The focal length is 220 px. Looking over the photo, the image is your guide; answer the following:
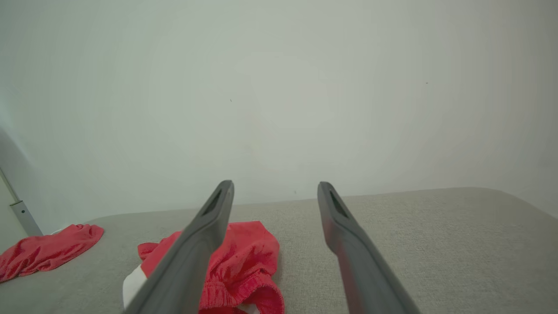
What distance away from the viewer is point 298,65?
0.605 meters

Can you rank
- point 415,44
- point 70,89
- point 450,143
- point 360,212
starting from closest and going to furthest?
1. point 360,212
2. point 415,44
3. point 450,143
4. point 70,89

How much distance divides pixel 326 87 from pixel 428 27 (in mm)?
290

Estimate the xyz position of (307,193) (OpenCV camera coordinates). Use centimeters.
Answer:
(10.1, 12.3, 71.8)

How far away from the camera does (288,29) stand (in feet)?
1.907

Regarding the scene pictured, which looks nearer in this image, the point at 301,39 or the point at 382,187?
the point at 301,39

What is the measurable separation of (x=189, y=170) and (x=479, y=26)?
93.9 centimetres

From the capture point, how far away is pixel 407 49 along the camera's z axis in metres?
0.547

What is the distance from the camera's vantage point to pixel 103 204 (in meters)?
0.895

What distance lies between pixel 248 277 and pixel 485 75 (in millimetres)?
734

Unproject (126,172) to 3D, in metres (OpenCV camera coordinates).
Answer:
(-0.589, 0.061, 0.821)

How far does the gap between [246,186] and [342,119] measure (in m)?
0.389

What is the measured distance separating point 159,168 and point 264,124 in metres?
0.438

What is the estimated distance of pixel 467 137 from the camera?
0.586 metres

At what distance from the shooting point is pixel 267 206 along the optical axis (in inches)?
18.27

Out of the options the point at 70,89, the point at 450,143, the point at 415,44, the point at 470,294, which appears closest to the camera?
the point at 470,294

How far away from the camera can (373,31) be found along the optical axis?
0.548m

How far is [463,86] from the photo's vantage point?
548mm

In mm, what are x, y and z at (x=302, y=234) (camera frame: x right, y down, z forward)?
(39, 122, 335)

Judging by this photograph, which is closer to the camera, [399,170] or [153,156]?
[399,170]

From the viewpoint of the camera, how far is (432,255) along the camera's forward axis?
0.258 meters

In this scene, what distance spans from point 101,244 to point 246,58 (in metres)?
0.568

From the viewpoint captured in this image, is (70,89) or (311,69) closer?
(311,69)
